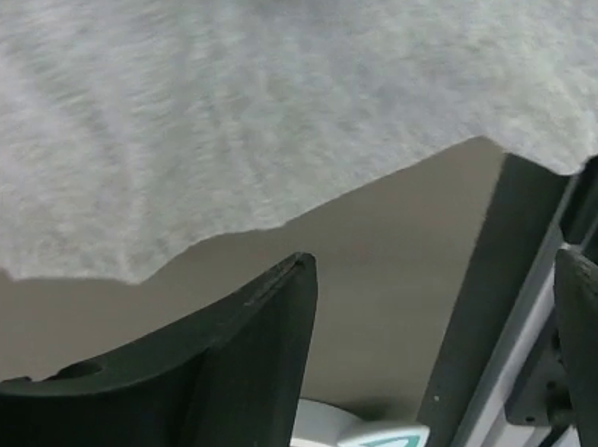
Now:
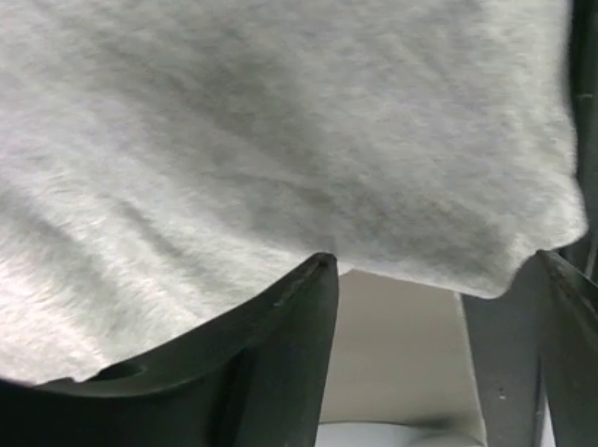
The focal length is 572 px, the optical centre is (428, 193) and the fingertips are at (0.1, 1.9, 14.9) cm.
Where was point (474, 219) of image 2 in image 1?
[564, 109]
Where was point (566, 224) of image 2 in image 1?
out of view
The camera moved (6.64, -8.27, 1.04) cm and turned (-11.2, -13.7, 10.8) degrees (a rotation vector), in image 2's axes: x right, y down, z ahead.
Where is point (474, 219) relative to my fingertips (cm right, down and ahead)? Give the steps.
In image 1: (564, 109)
Lens distortion: small
With the camera's turn undone = (564, 109) rotated by (11.2, 13.7, -10.8) degrees = (700, -66)
Disparity in y = -66 - 219 = -285 px
Pixels from centre = -66 - 193 = -259 px
Depth = (focal length * move down - pixels from centre * move ahead) / disparity = (572 * (-8.27) - (-259) * 1.04) / (-285) = (-4730.44 - (-269.36)) / (-285) = -4461.08 / (-285) = 15.7 cm
Right of the camera = (x - centre x) * depth / focal length = (474 - 428) * 15.7 / 572 = 1.3 cm
Down from the camera = (y - centre y) * depth / focal length = (219 - 193) * 15.7 / 572 = 0.7 cm
Offset = (right, down, depth) - fingertips = (1.3, 0.7, 15.7) - (0.1, 1.9, 14.9) = (1.2, -1.2, 0.8) cm
Between the fingers? maybe
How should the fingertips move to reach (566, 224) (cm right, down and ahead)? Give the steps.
In image 1: out of view, so can't triangulate
Depth: about 15.4 cm
Right of the camera = (x - centre x) * depth / focal length = (566 - 428) * 15.4 / 572 = 3.7 cm
Down from the camera = (y - centre y) * depth / focal length = (224 - 193) * 15.4 / 572 = 0.8 cm
Offset = (right, down, depth) - fingertips = (3.7, 0.8, 15.4) - (0.1, 1.9, 14.9) = (3.6, -1.1, 0.5) cm
Between the fingers? maybe
